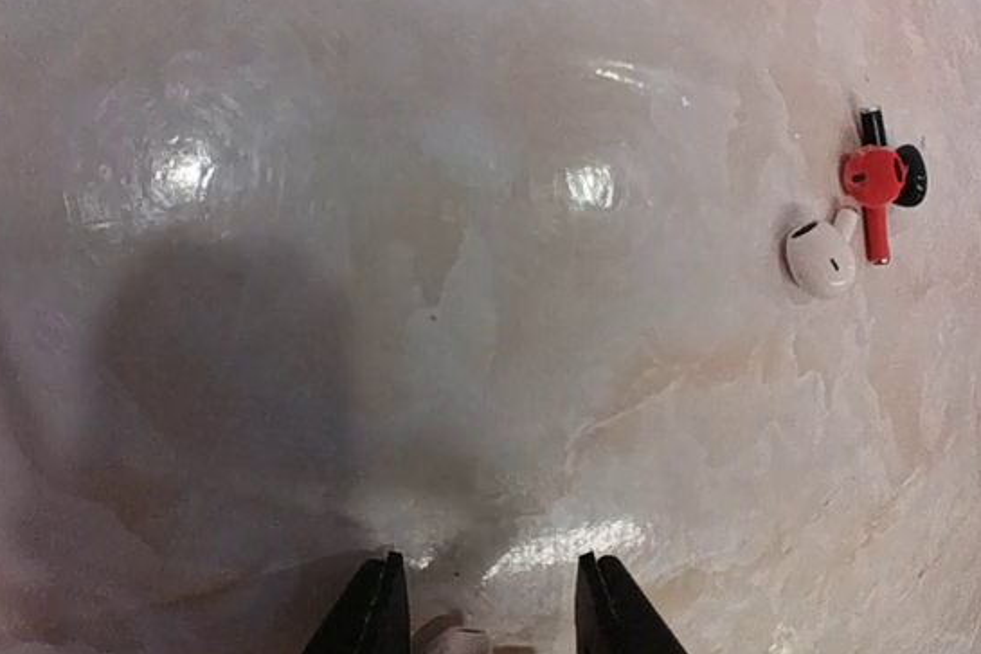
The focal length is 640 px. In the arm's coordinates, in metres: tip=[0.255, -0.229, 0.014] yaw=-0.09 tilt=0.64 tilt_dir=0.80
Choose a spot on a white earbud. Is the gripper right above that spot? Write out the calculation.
White earbud: pixel (818, 254)
Going straight down, the gripper lands at: (467, 564)
Gap right in the image: about 0.081 m
Gap up in the image: about 0.053 m
Image right, in the arm's axes = (cos(yaw), sin(yaw)) = (cos(-0.09), sin(-0.09)) = (0.996, -0.090)
Image up, in the arm's axes = (-sin(yaw), cos(yaw)) = (0.090, 0.996)
Move = gap right * image right + gap up * image up = 0.081 * (0.996, -0.090) + 0.053 * (0.090, 0.996) = (0.085, 0.045) m
Target = tip + move = (0.255, -0.229) + (0.085, 0.045) = (0.340, -0.184) m
Length of the move = sqrt(0.085^2 + 0.045^2) = 0.096 m
Lined up (within 0.02 m)? 0.096 >= 0.02, so no
